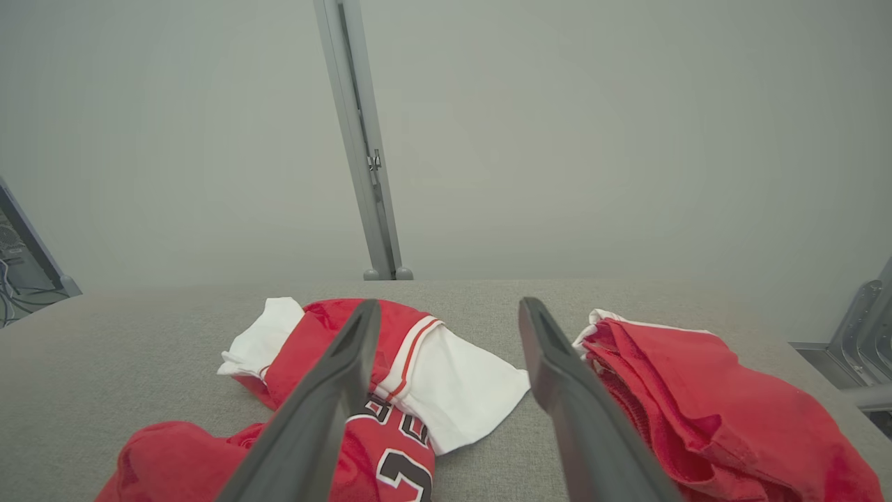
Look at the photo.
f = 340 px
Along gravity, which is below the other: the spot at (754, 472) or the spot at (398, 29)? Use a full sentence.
Of the spot at (754, 472) and the spot at (398, 29), the spot at (754, 472) is lower.

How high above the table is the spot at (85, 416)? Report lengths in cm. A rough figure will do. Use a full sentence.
Relative to the table, the height of the spot at (85, 416) is 0 cm.

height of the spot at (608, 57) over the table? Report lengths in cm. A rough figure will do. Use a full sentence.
Relative to the table, the height of the spot at (608, 57) is 28 cm.

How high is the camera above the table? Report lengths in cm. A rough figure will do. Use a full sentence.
The camera is 21 cm above the table.

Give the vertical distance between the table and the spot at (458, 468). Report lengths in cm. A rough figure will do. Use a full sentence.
The spot at (458, 468) is 0 cm above the table.

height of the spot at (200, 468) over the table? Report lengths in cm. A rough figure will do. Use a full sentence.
Relative to the table, the height of the spot at (200, 468) is 6 cm.

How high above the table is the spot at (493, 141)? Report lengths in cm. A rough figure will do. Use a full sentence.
Measured up from the table, the spot at (493, 141) is at 16 cm.

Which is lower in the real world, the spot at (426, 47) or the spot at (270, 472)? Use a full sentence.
The one that's lower is the spot at (270, 472).

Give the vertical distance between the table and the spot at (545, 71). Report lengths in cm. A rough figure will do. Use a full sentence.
The spot at (545, 71) is 26 cm above the table.

